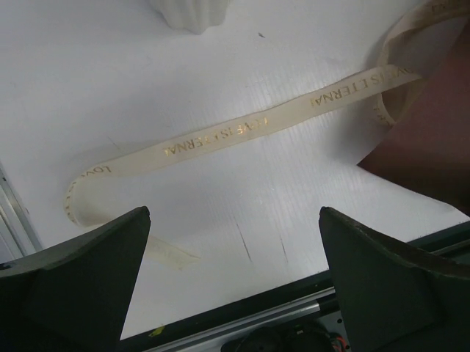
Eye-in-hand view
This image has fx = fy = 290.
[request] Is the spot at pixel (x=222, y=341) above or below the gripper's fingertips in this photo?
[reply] Below.
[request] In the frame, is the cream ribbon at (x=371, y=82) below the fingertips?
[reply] No.
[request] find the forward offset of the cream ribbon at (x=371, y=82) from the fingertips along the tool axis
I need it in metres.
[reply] ~0.186 metres.
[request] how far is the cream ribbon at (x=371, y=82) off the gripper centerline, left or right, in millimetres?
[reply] Right: 141 millimetres.
